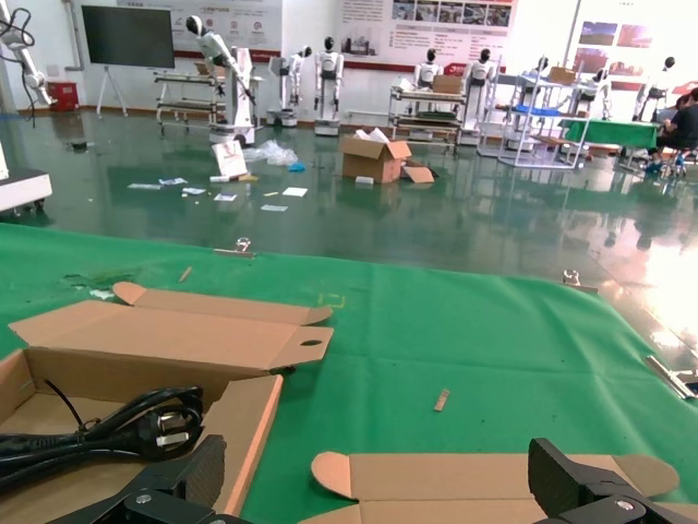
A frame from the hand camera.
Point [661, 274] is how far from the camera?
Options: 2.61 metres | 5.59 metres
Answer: 2.61 metres
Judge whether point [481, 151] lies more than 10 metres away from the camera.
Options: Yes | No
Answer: No
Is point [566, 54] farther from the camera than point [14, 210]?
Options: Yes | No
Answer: Yes
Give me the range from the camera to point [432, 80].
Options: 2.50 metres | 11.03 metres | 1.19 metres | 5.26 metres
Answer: 5.26 metres
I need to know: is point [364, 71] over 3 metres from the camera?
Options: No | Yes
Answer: Yes
